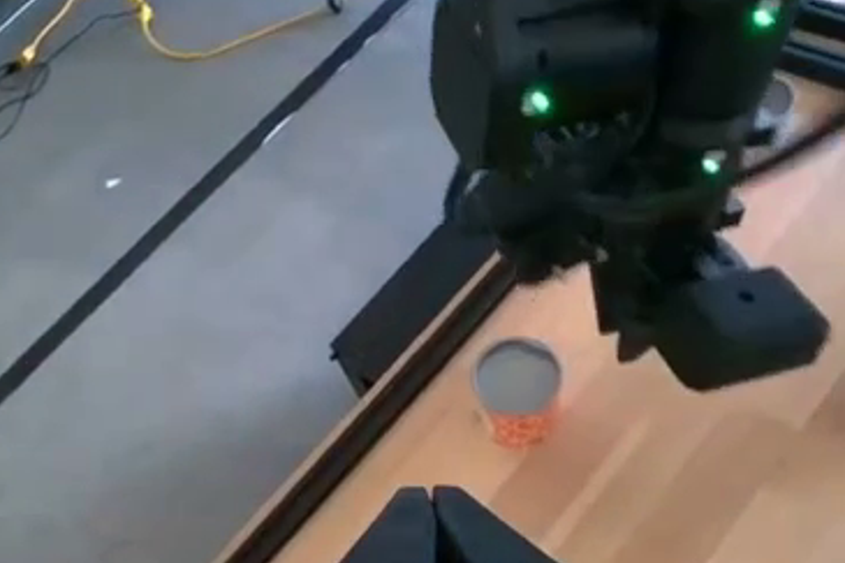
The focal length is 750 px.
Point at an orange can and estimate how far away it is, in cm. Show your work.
Location: (517, 369)
Edge pixels: (517, 339), (517, 448)
Apparent size = 448 - 339 = 109 px
Physical size ~ 8.1 cm
Depth = focal length * physical size / apparent size = 750 * 8.1 / 109 = 55.7 cm
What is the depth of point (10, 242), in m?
2.218
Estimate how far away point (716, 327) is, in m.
0.302
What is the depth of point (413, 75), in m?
2.121
